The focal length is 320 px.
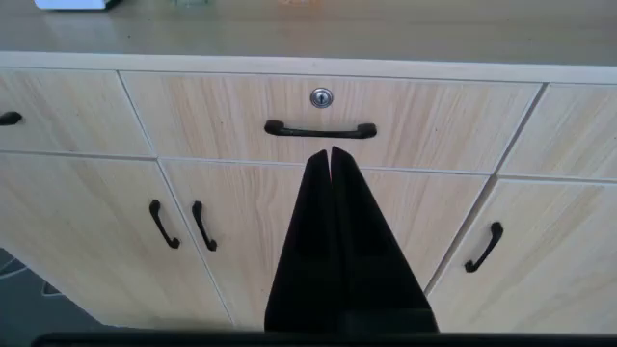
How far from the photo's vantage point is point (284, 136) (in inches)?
11.81

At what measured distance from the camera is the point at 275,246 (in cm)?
46.2

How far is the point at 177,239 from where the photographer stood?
0.46 meters
